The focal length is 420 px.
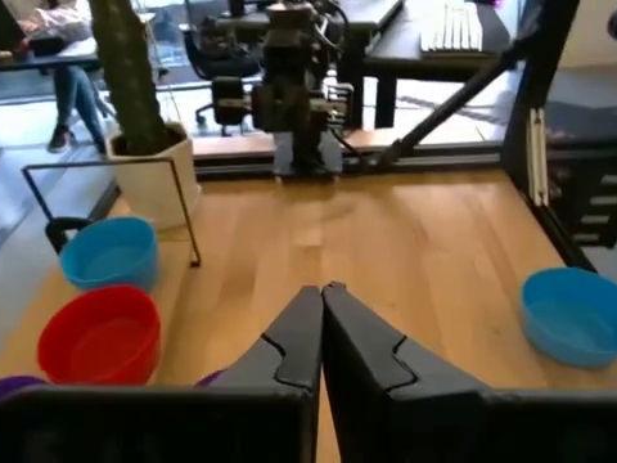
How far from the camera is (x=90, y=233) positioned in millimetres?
521

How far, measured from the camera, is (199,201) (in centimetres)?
75.7

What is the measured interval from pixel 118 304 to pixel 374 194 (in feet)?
1.561

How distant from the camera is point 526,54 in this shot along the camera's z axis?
2.200 ft

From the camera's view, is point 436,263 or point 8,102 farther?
point 8,102

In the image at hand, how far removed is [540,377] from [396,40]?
101.9cm

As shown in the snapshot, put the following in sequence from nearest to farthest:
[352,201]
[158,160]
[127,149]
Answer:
1. [158,160]
2. [127,149]
3. [352,201]

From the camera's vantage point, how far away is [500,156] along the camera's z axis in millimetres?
805

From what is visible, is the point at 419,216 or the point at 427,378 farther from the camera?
the point at 419,216

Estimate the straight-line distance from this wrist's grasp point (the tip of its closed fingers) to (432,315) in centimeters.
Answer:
47.3

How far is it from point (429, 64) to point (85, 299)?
984 millimetres

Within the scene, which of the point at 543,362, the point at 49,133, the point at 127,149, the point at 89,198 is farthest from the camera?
the point at 49,133

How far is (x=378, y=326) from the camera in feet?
0.266

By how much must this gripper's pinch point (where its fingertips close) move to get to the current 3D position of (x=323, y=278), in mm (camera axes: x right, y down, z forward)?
(19, 47, 493)

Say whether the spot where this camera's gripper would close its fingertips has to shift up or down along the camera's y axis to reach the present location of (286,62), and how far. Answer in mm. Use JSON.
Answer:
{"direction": "up", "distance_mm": 235}

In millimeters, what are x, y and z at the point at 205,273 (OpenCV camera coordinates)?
(-156, 63, 615)

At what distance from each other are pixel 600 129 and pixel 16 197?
109.76 inches

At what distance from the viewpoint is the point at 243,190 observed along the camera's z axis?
781mm

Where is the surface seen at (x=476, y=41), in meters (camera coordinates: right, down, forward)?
(0.435, -0.495, 1.123)

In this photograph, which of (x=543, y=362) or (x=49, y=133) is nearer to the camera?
(x=543, y=362)

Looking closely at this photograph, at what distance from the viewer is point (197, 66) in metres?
2.806

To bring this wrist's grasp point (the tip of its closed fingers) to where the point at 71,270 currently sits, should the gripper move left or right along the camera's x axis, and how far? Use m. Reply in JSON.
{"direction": "left", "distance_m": 0.294}

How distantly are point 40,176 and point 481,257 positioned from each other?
110.10 inches

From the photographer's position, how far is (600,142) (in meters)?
0.824

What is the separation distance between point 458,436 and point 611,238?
1.040m

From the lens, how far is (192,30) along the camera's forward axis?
2.785 meters

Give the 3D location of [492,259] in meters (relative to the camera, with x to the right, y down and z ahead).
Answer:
(0.266, 0.040, 0.626)
